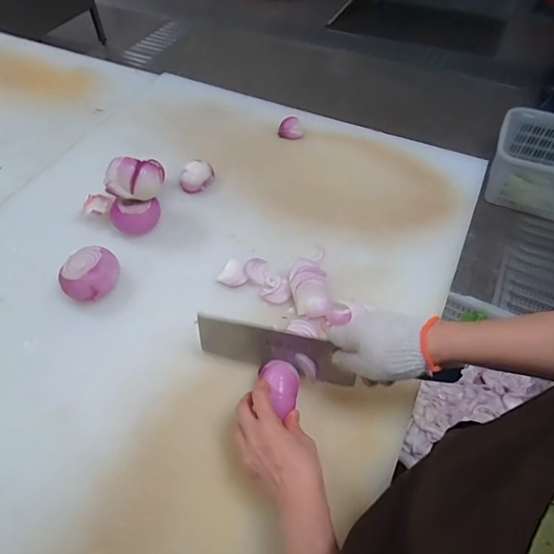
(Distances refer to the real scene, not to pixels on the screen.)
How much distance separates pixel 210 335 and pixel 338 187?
1.341 feet

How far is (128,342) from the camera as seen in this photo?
0.592 meters

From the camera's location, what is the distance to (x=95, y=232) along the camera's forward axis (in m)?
0.675

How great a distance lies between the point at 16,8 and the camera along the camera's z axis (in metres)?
1.877

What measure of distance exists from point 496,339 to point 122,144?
75.8cm

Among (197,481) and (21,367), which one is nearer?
(197,481)

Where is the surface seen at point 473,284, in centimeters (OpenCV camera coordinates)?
(72.9, 2.5, 156.7)

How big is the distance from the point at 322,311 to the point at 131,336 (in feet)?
0.938

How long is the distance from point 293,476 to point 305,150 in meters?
0.618

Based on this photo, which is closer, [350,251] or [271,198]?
[350,251]

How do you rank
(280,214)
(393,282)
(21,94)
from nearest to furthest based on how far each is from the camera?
(393,282) < (280,214) < (21,94)

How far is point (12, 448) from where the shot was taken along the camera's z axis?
1.671 feet

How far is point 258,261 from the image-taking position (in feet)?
2.143

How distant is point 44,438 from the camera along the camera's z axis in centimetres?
52.1

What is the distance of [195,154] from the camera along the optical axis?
2.583ft

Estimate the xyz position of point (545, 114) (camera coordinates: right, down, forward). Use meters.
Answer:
(1.129, -0.688, 1.751)

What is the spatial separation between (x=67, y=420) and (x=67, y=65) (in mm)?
889

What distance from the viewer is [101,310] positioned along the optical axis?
24.33 inches

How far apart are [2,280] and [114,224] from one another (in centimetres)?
19.2

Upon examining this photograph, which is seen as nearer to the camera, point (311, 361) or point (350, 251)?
point (311, 361)

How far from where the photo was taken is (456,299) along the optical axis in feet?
3.379

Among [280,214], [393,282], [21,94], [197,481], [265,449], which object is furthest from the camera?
[21,94]

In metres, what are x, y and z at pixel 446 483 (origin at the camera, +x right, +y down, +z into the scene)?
(0.107, 0.130, 0.271)
